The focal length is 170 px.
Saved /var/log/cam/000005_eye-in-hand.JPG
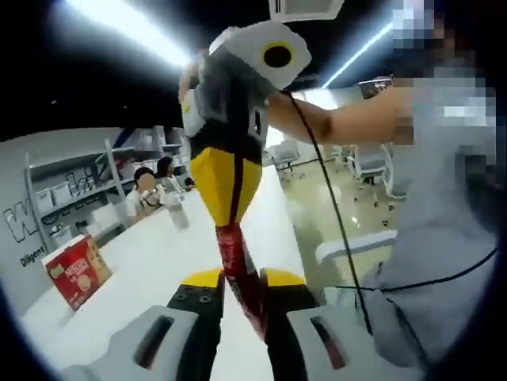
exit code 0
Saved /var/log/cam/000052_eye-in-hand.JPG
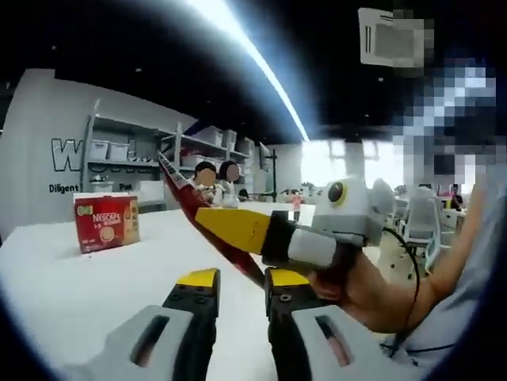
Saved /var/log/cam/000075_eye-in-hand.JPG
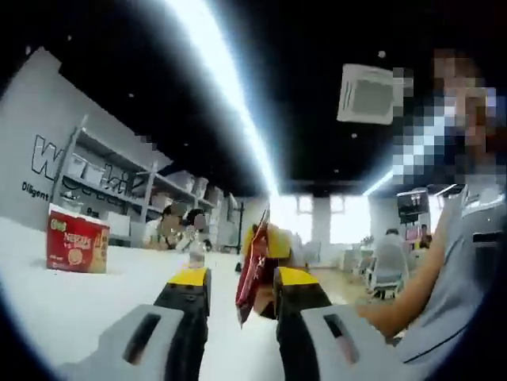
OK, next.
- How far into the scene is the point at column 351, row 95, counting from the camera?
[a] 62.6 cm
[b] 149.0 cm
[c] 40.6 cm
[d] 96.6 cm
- b
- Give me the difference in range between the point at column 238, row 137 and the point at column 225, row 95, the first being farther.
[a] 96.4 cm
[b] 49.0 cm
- a
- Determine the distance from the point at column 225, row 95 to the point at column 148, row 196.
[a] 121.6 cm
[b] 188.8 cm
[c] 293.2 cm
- b
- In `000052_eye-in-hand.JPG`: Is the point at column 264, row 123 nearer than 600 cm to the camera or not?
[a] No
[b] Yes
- b
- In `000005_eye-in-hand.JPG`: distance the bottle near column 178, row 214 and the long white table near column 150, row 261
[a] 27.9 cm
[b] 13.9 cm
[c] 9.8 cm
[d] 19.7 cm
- a
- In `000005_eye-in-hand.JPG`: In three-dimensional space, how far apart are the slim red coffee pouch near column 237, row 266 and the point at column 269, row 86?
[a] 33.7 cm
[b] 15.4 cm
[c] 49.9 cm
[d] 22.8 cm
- b
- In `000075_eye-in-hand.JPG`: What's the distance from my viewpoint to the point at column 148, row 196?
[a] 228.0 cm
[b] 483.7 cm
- a
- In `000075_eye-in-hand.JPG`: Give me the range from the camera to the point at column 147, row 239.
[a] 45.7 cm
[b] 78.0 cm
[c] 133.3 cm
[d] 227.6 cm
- c
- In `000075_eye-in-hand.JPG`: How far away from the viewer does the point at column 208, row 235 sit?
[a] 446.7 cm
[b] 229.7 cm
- a
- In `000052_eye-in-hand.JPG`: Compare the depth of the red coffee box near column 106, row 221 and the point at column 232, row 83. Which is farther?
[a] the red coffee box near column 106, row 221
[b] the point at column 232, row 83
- b
